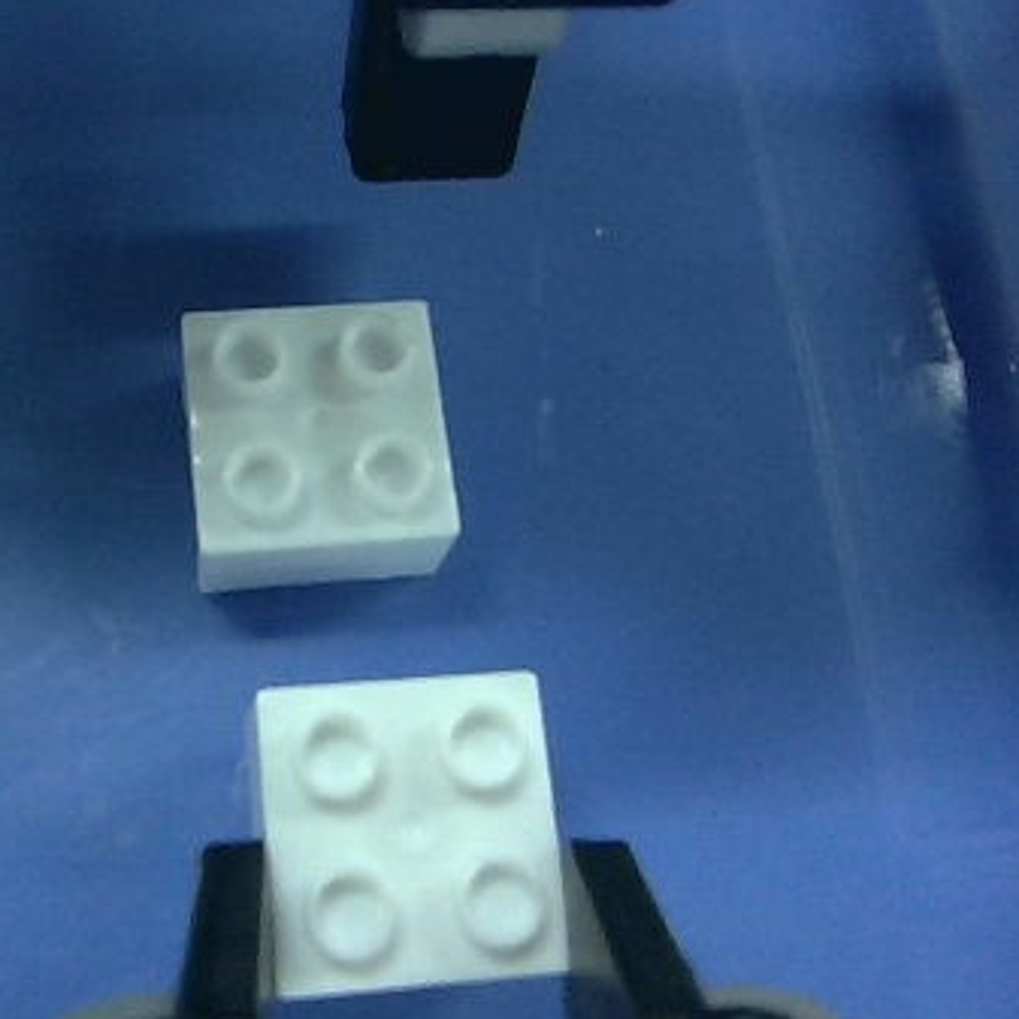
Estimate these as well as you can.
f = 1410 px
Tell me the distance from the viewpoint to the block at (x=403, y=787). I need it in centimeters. Estimated at 15.3cm.
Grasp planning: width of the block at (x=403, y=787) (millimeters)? My estimate is 31mm.
